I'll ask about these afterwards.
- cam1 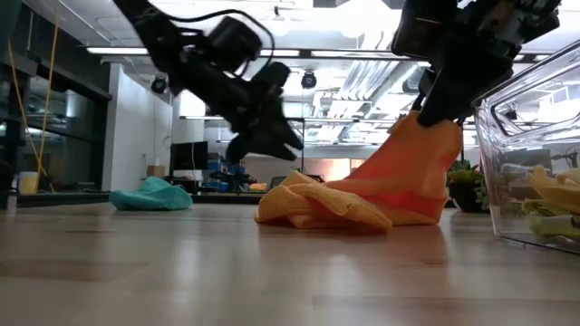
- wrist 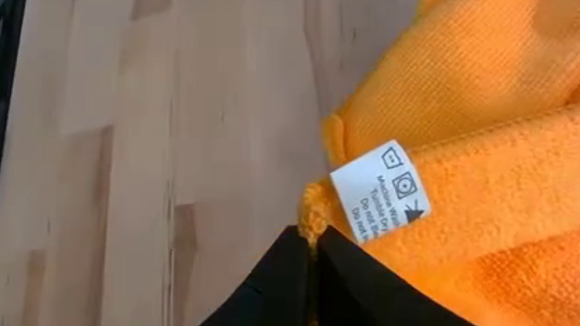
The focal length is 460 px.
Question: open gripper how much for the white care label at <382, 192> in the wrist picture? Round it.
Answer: About 2 centimeters

